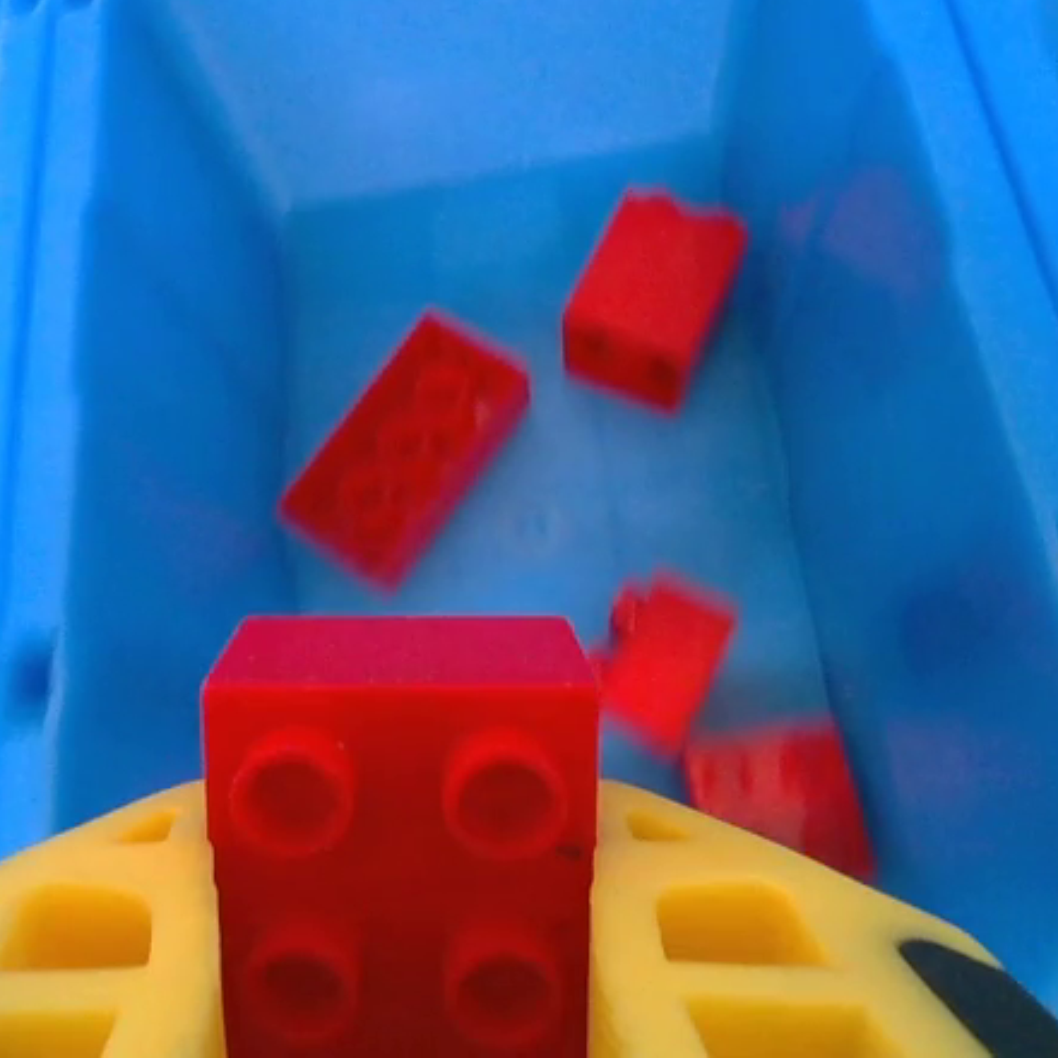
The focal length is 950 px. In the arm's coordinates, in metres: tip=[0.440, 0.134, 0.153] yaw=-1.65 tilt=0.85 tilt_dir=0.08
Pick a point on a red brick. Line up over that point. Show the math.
Red brick: pixel (402, 816)
Where the gripper would land: (405, 840)
Offset right in the image ≈ 0.005 m
Offset up in the image ≈ 0.000 m
Image right, in the arm's axes = (cos(yaw), sin(yaw)) = (cos(-1.65), sin(-1.65)) = (-0.079, -0.997)
Image up, in the arm's axes = (-sin(yaw), cos(yaw)) = (0.997, -0.079)
Move = offset right × image right + offset up × image up = 0.005 × (-0.079, -0.997) + 0.000 × (0.997, -0.079) = (0.000, -0.005) m
New position = tip + move = (0.440, 0.134) + (0.000, -0.005) = (0.440, 0.129) m
Distance to move = √(0.000² + (-0.005)²) = 0.005 m
Lined up before the move (within 0.02 m)? 0.005 < 0.02, so yes
